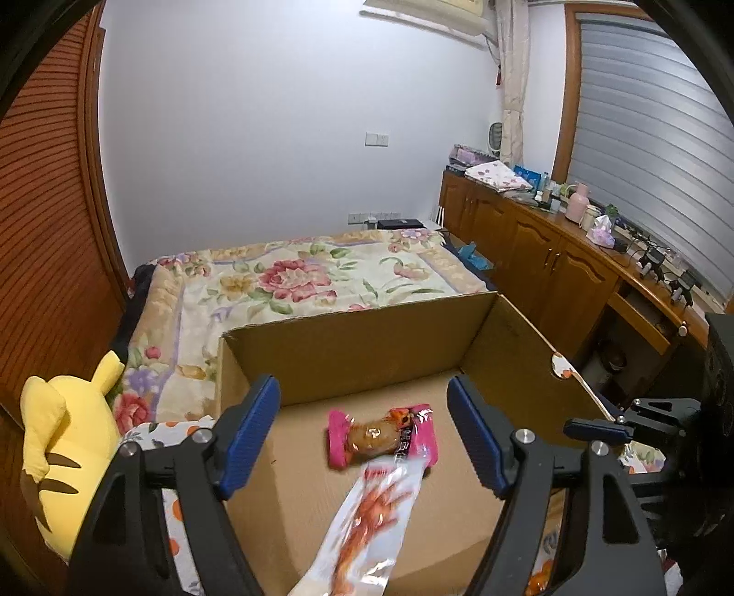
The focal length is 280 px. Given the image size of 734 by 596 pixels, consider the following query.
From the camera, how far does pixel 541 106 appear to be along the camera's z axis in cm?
131.0

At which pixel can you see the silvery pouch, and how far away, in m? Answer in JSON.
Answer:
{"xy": [367, 518], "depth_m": 0.192}

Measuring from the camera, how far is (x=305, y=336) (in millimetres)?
259

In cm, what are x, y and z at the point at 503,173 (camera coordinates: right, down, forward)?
(92.1, -87.5, 157.2)

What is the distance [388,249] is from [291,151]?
1004mm

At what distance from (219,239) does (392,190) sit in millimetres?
1320

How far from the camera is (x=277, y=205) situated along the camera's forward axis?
179.4 centimetres

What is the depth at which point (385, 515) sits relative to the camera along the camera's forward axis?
0.20 metres

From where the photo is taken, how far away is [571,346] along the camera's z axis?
1191mm

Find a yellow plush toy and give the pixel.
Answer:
(64, 449)

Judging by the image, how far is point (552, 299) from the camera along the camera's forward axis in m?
1.29

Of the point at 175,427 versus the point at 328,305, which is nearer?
the point at 175,427

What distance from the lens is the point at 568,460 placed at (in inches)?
2.43

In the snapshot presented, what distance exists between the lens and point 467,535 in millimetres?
190

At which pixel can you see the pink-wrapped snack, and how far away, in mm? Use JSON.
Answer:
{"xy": [380, 440], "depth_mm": 251}

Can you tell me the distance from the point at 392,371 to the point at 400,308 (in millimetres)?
93

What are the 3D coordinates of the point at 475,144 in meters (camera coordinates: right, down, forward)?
(0.906, -1.314, 1.926)

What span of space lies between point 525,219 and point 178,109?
7.206 ft

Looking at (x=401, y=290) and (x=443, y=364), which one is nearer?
(x=443, y=364)
